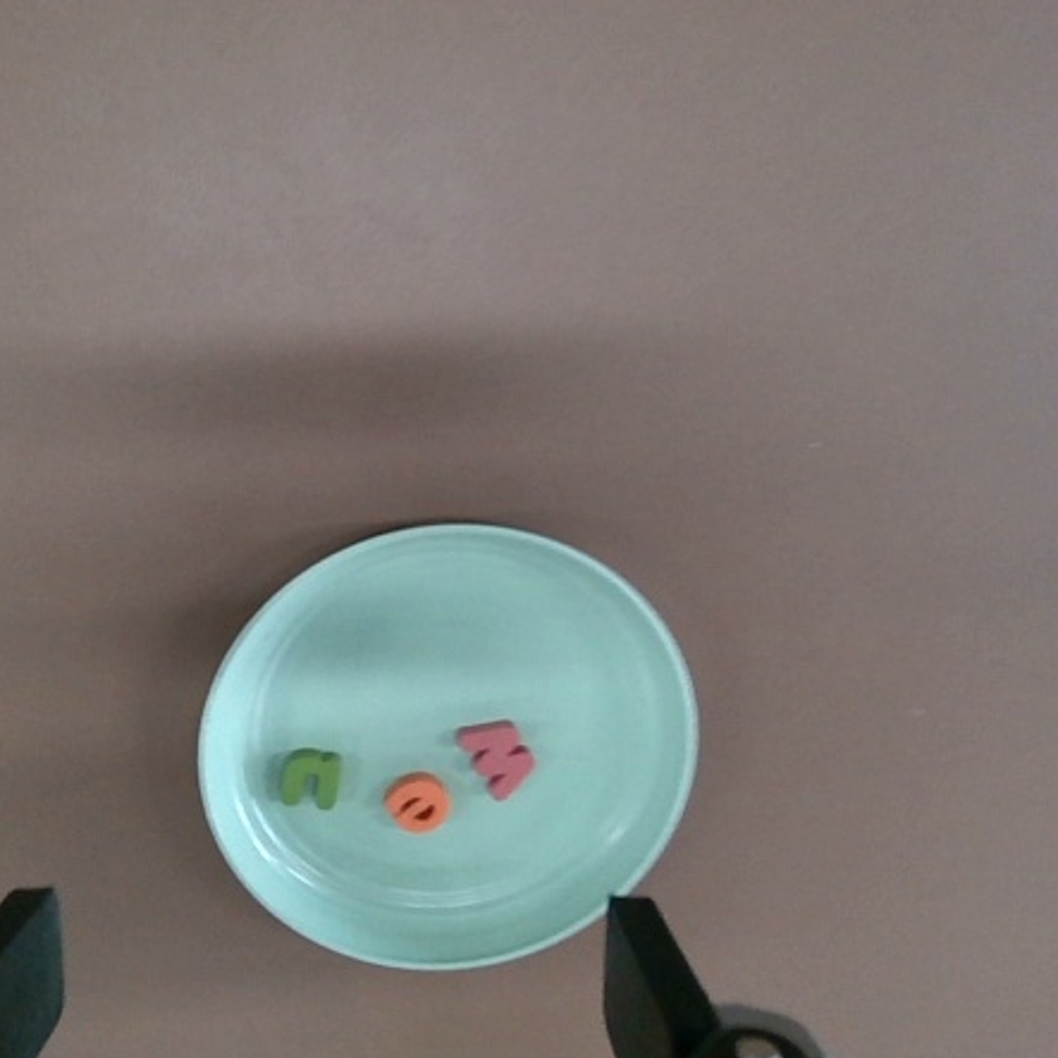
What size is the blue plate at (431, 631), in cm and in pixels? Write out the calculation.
Real size: about 19.8 cm
Edge pixels: (201, 747), (696, 747)
Apparent size = 696 - 201 = 495 px
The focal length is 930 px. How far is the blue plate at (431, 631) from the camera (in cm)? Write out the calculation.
Depth = focal length * real size / apparent size = 930 * 19.8 / 495 = 37.2 cm
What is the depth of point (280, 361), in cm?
34.5
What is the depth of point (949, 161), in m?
0.34
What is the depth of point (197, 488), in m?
0.36
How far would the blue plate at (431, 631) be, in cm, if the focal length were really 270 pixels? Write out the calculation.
Depth = focal length * real size / apparent size = 270 * 19.8 / 495 = 10.8 cm
